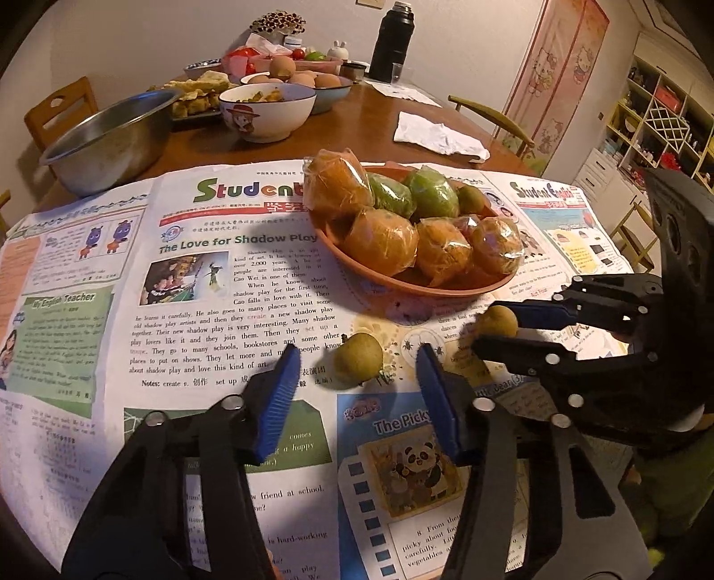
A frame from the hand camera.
Q1. What is the depth value of point x=195, y=466? In inches, please.
A1. 3

Q2. Which one is closer up, point x=433, y=142 or point x=470, y=439?
A2. point x=470, y=439

Q3. How far away from the viewer does point x=567, y=135 sit? In inches, please.
A3. 62

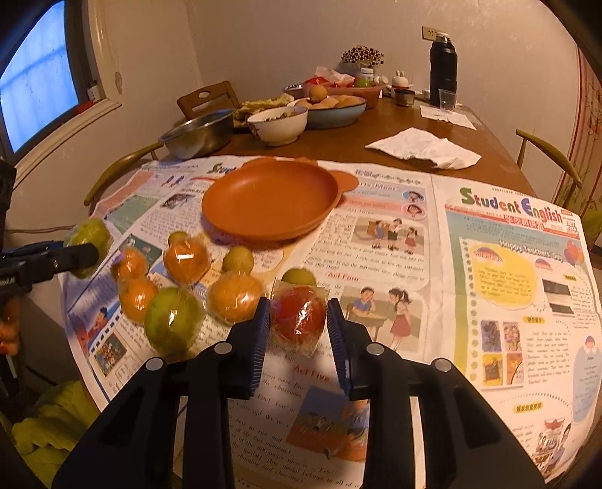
Q4. What is the depth value of point x=409, y=280? In inches, please.
A4. 6

Q5. Which one is closer up, point x=476, y=318 or point x=262, y=243?
A5. point x=476, y=318

Q6. How far away from the viewer does point x=398, y=286 sit? In inches, please.
A6. 6

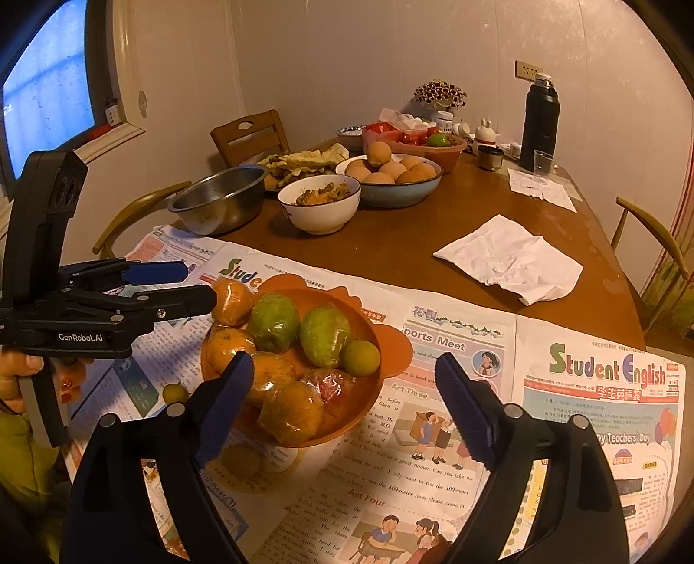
Q7. What is the depth value of point x=388, y=105? In inches, please.
A7. 36

Q8. Which one is closer up, point x=433, y=117 or point x=269, y=93?
A8. point x=433, y=117

Q9. How far away from the viewer does point x=220, y=225 sit? In inches, please.
A9. 15

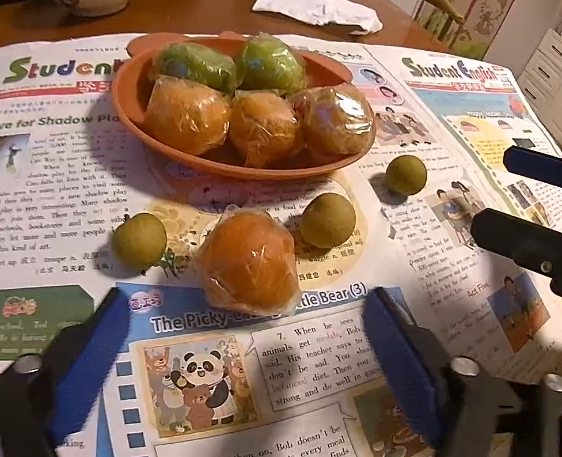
Q10. What is the depth value of point x=12, y=377? In inches, please.
A10. 2

Q11. Which one is closer up, point x=189, y=237 or point x=302, y=442?
A11. point x=302, y=442

Q12. How far away from the viewer does point x=444, y=317 sit? In inches, please.
A12. 7

